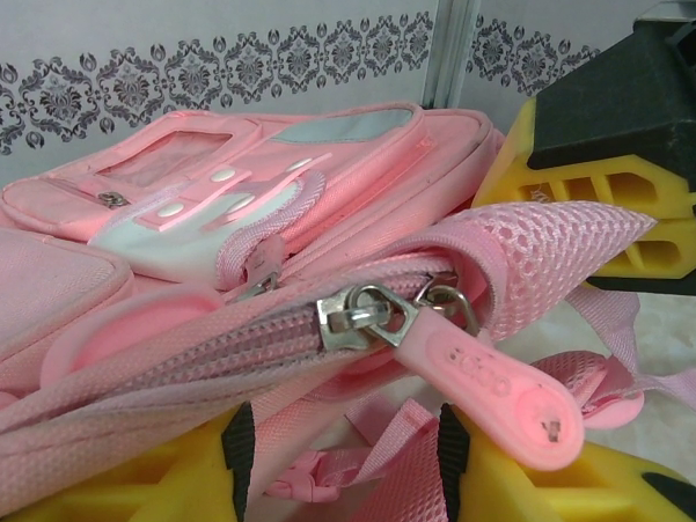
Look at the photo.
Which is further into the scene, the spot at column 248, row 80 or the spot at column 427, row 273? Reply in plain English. I think the spot at column 248, row 80.
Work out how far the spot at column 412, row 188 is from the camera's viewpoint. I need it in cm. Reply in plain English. About 18.5 centimeters.
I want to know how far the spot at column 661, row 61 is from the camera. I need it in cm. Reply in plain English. I'd estimate 11.1 centimeters.
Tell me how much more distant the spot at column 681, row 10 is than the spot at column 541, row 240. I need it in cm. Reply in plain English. 5.8 centimeters more distance.
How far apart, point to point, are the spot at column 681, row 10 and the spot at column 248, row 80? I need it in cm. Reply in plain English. Around 40.2 centimeters.
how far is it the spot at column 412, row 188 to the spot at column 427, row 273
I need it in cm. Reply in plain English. Around 10.3 centimeters, point to point.
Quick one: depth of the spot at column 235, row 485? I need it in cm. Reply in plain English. The spot at column 235, row 485 sits about 8.3 centimeters away.
